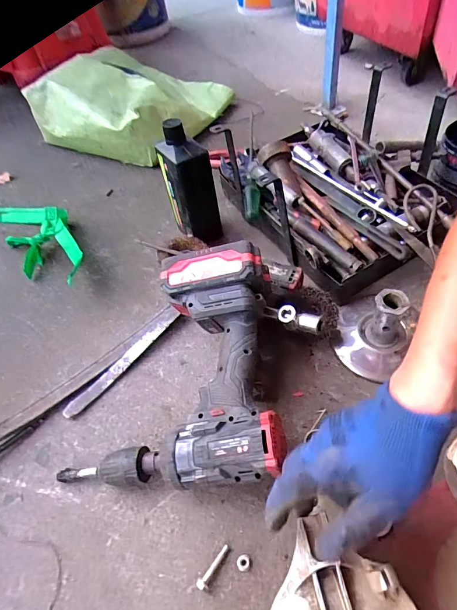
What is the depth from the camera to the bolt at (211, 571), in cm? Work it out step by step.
Edge pixels: (225, 544), (200, 590)
Physical span across the line of sight ≈ 4.9 cm
Span in the image = √((225 - 200)² + (590 - 544)²) = 52 px
Focal length ≈ 360 px
Depth = focal length · physical span / span in the image = 360 · 4.9 / 52 = 33.9 cm
